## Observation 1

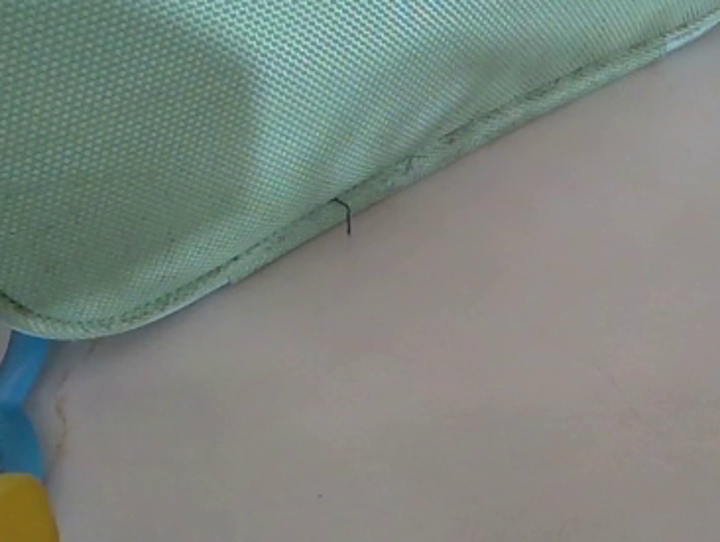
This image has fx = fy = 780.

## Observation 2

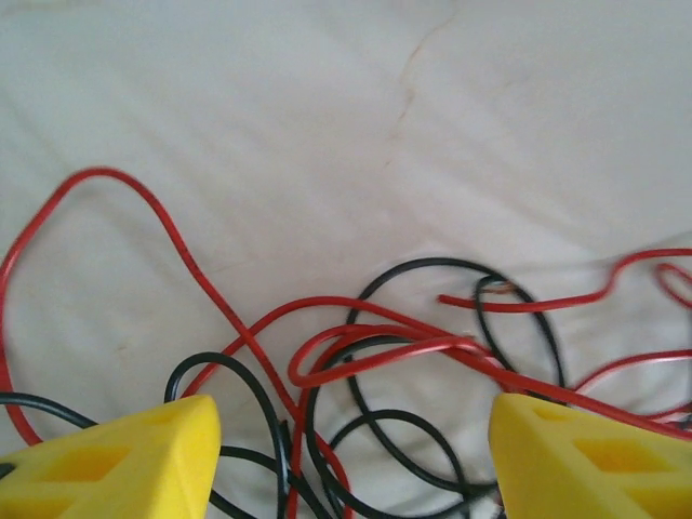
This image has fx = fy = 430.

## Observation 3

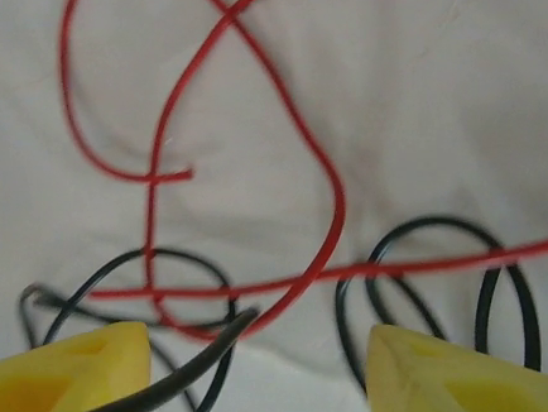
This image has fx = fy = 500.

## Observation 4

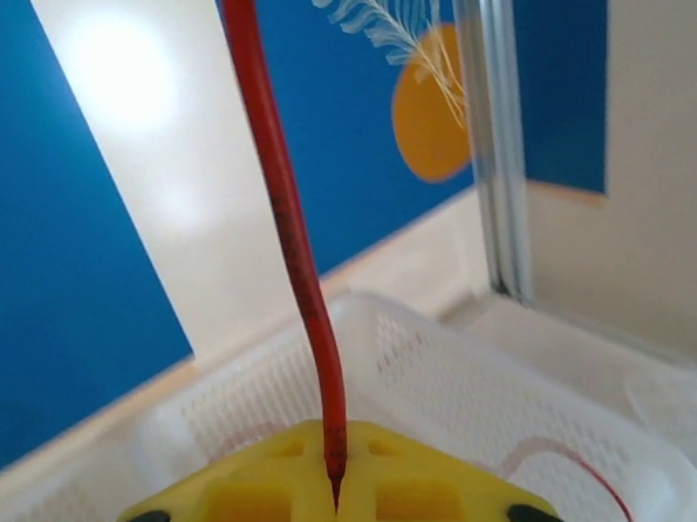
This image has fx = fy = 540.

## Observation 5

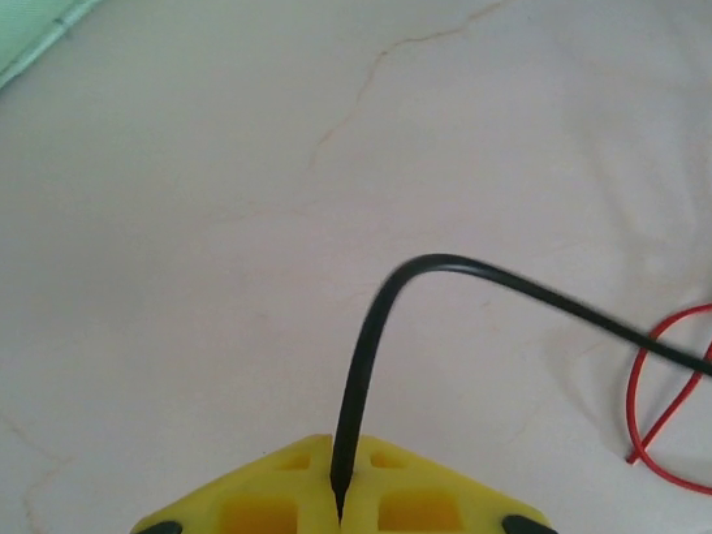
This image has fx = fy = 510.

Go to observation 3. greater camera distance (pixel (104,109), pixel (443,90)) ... Pixel (104,109)
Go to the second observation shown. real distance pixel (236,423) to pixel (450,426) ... 7.6 cm
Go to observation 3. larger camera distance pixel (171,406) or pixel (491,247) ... Pixel (171,406)
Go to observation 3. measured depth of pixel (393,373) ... 8.3 cm
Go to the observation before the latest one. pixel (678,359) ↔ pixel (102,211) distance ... 57.5 cm
